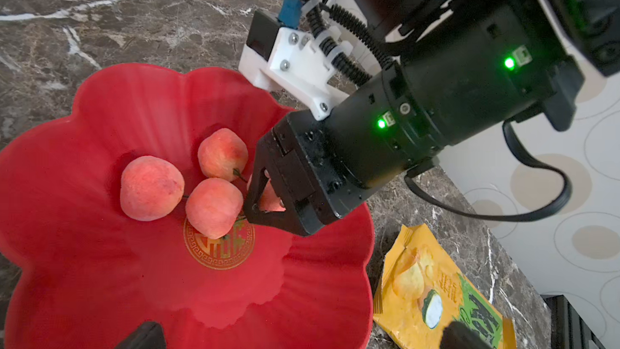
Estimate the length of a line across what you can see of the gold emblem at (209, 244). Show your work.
True size ≈ 5.5 cm
Edges: (186, 245), (254, 244)
Apparent size = √((254 − 186)² + (245 − 244)²) = 68 px
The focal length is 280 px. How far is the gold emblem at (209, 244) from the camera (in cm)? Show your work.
Depth = focal length × true size ÷ apparent size = 280 × 5.5 ÷ 68 = 22.6 cm
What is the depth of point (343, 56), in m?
0.187
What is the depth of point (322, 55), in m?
0.197
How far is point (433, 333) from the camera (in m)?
0.280
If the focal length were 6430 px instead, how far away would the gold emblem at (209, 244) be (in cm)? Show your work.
Depth = focal length × true size ÷ apparent size = 6430 × 5.5 ÷ 68 = 520.1 cm
